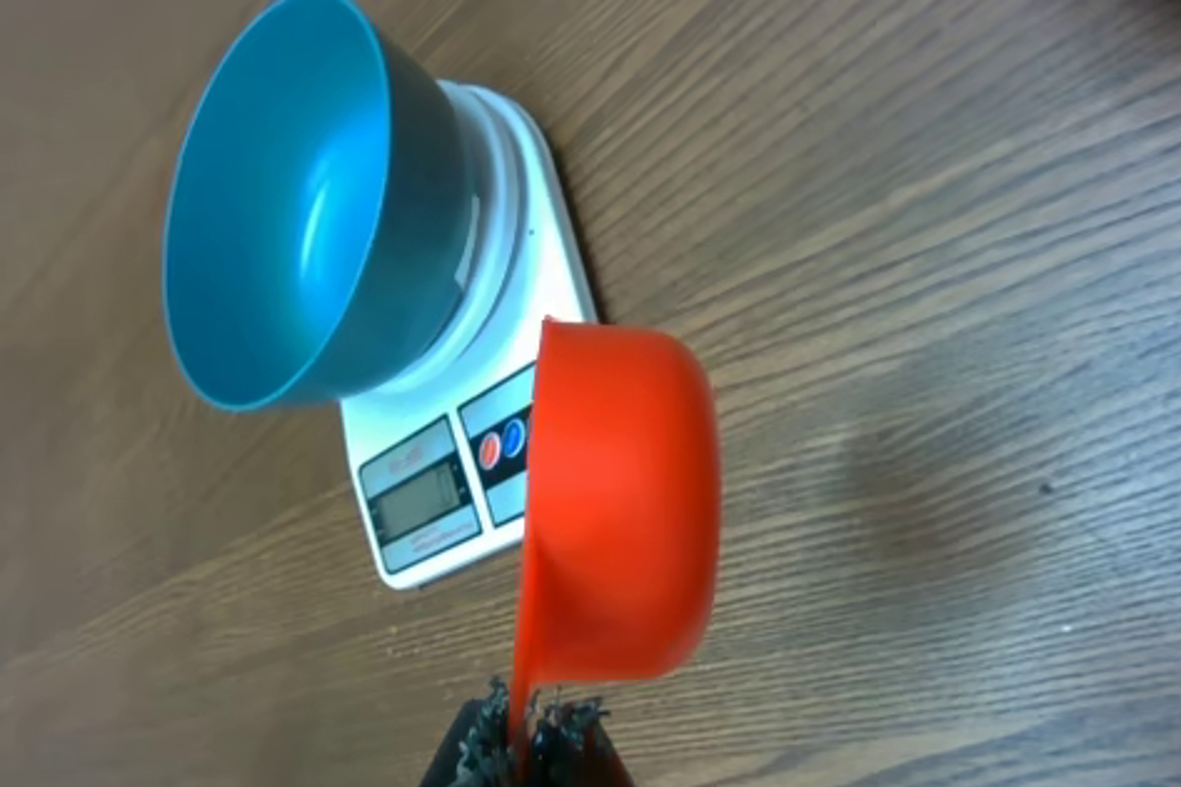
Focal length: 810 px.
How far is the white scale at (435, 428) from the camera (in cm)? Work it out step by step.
True span ≈ 21.2 cm
Opposite edges: (399, 588), (539, 132)
Apparent span = √((539 − 399)² + (588 − 132)²) = 477 px
Distance from the camera = focal length × true span ÷ apparent span = 810 × 21.2 ÷ 477 = 36.0 cm
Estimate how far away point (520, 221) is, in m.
0.335
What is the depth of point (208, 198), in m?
0.378
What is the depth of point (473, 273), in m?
0.327
